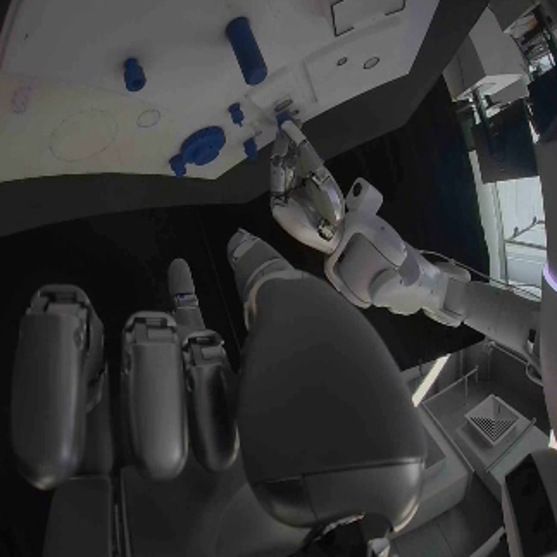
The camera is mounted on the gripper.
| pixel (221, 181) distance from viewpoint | 49.1 cm. |
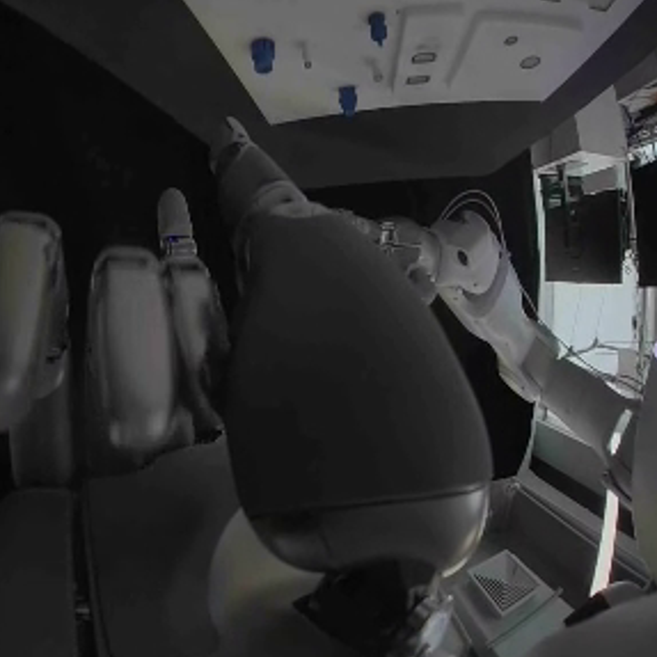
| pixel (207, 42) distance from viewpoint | 19.7 cm. |
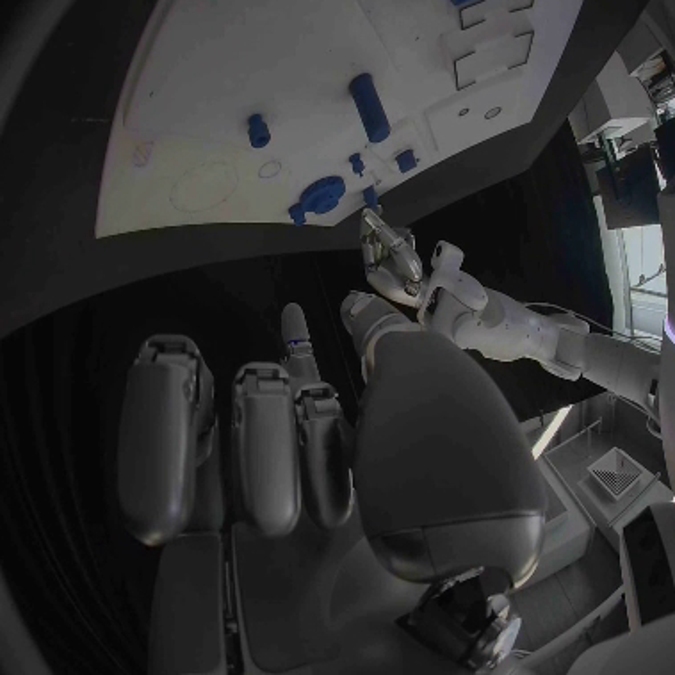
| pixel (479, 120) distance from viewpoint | 21.5 cm. |
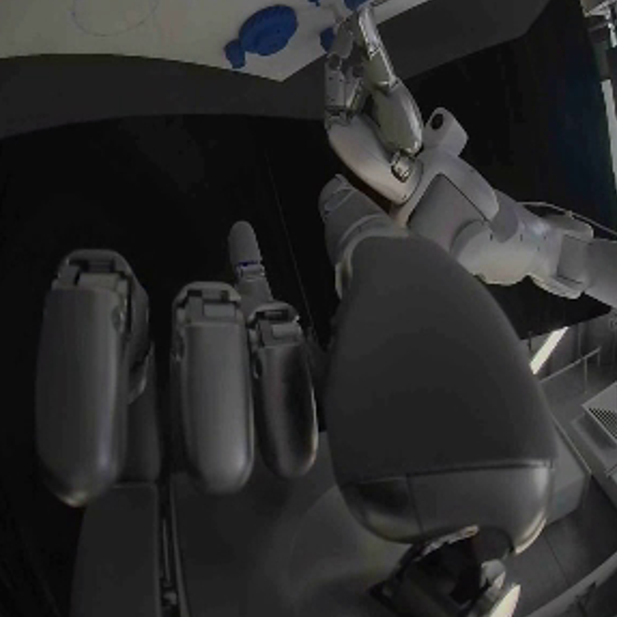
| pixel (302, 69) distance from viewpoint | 38.6 cm. |
